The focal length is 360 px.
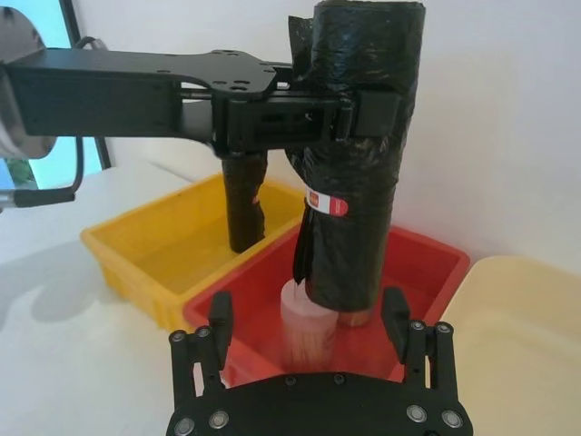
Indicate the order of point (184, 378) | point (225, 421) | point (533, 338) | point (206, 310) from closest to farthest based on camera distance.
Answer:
1. point (225, 421)
2. point (184, 378)
3. point (206, 310)
4. point (533, 338)

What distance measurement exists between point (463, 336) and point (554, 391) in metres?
0.084

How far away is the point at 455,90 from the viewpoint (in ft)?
1.160

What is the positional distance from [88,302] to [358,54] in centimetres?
40.2

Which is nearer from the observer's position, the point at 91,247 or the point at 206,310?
the point at 206,310

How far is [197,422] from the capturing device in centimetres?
10.0

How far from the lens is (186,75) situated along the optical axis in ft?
0.443

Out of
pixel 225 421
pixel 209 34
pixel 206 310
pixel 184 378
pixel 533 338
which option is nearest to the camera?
pixel 225 421

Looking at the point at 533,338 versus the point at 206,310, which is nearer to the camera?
the point at 206,310

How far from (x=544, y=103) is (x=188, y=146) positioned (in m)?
0.510

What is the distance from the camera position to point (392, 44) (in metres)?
0.148

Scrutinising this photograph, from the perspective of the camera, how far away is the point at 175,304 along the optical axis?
12.42 inches

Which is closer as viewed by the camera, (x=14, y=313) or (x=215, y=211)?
(x=14, y=313)

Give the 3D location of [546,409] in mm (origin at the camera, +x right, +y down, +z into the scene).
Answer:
(224, 169, 312)

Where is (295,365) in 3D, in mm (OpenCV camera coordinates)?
(3, 131, 317)

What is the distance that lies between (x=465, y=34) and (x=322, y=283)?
10.78 inches

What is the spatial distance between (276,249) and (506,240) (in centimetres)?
24.8

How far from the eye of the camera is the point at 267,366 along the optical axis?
268mm

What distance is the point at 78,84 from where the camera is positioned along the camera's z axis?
129 millimetres

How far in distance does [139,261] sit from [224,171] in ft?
0.557

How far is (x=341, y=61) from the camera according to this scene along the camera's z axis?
0.153 meters

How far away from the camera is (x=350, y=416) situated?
10.0 cm

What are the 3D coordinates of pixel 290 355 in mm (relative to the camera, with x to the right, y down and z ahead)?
(-2, 122, 316)
